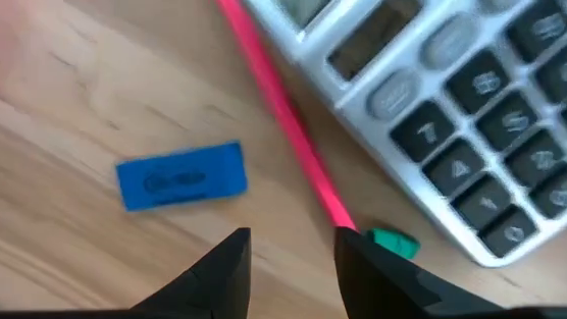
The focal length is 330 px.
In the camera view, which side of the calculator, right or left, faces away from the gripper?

right

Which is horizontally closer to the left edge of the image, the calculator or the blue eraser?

the blue eraser

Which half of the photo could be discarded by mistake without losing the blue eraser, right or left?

right

